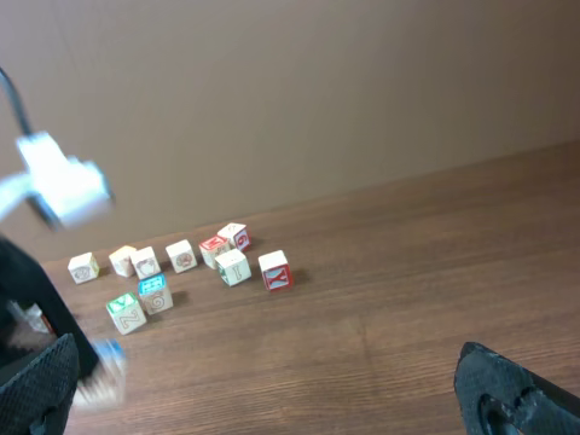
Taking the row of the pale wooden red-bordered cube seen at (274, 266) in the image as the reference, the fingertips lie below it.
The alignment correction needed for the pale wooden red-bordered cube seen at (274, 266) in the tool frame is 1 cm to the right and 16 cm down.
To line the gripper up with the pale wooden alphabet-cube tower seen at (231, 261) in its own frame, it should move 4 cm to the left and 17 cm down.
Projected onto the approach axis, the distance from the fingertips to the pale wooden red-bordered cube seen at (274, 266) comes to 30 cm.
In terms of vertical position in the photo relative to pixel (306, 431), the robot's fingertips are further up.
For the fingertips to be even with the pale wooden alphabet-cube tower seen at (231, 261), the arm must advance 33 cm.
